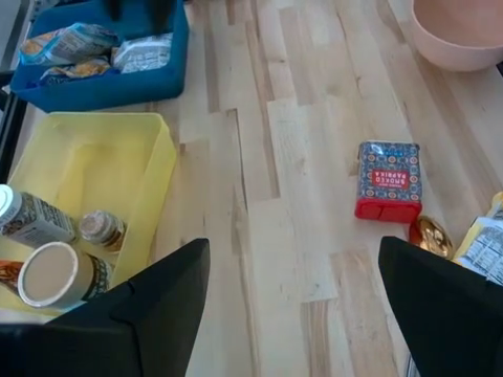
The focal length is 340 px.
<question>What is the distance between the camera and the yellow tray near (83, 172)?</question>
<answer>0.492 m</answer>
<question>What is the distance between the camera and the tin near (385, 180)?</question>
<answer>0.365 m</answer>
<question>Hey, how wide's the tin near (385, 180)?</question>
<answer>0.065 m</answer>
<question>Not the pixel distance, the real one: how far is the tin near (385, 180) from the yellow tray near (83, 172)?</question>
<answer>0.415 m</answer>
